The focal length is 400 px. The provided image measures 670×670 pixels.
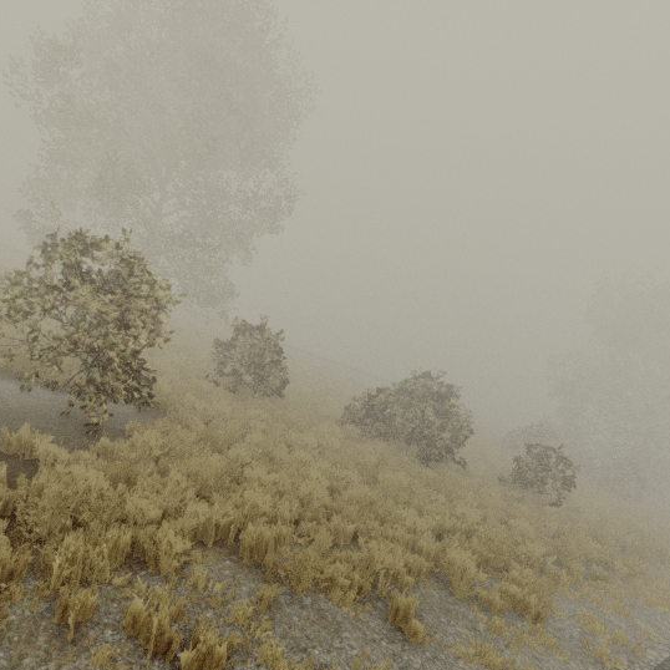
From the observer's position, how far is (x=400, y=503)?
9396mm

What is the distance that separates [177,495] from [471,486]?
1038 centimetres

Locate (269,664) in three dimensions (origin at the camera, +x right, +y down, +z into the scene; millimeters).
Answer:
(-623, 3127, 3546)

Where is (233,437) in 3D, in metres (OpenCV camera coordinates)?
(-2.46, 2.50, 9.30)

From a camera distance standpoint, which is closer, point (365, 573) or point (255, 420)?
point (365, 573)

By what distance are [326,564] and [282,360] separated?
29.4 feet

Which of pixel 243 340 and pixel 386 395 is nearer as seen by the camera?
pixel 243 340

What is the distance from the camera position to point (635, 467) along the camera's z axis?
1134 inches

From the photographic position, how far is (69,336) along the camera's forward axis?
6.83 metres

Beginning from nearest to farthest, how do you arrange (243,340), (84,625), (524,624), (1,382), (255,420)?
1. (84,625)
2. (524,624)
3. (1,382)
4. (255,420)
5. (243,340)

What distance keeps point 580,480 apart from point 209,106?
31913 mm

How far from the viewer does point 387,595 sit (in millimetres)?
5551

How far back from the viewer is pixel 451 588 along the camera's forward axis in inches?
253

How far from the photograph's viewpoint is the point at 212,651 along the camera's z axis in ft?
10.6

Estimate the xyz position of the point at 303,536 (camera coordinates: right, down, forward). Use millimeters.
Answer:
(-559, 3474, 6605)

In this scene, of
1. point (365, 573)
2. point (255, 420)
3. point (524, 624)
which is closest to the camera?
point (365, 573)

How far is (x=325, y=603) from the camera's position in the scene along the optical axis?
4.83m

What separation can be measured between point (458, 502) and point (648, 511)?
2412cm

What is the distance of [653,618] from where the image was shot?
347 inches

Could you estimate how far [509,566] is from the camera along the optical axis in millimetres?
8337

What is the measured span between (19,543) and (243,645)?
269cm

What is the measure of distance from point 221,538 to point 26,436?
328 centimetres

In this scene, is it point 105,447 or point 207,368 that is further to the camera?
point 207,368
